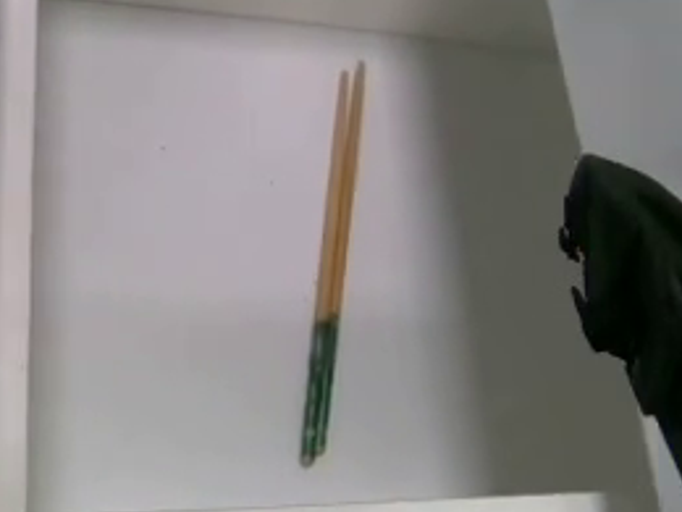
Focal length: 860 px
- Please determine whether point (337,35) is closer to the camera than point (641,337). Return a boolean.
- false
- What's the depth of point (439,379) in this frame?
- ~18.8 in
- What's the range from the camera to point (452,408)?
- ~18.7 in
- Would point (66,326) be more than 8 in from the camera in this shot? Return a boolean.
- true
